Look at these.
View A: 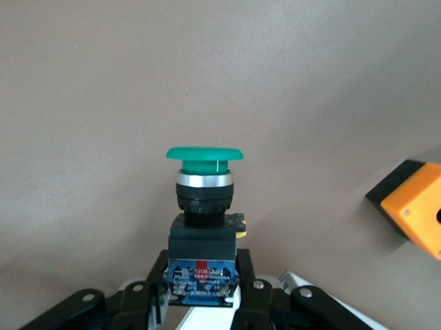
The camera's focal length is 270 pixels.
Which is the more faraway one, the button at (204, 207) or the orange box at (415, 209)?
orange box
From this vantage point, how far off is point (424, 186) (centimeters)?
27.9
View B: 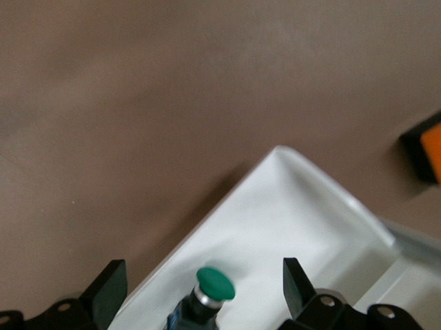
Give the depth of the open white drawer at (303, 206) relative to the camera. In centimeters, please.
25.8
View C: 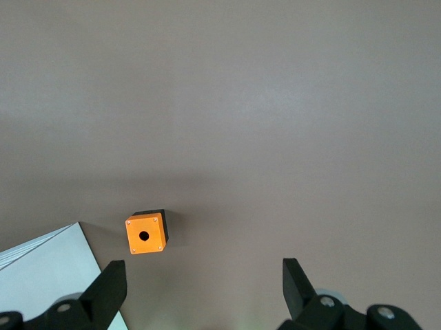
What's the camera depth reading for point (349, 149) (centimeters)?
60.5
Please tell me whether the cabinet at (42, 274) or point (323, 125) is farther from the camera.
point (323, 125)
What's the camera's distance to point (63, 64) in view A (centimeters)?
29.5
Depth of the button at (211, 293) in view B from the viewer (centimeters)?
21.9
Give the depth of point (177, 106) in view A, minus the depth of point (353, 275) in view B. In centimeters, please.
7.2
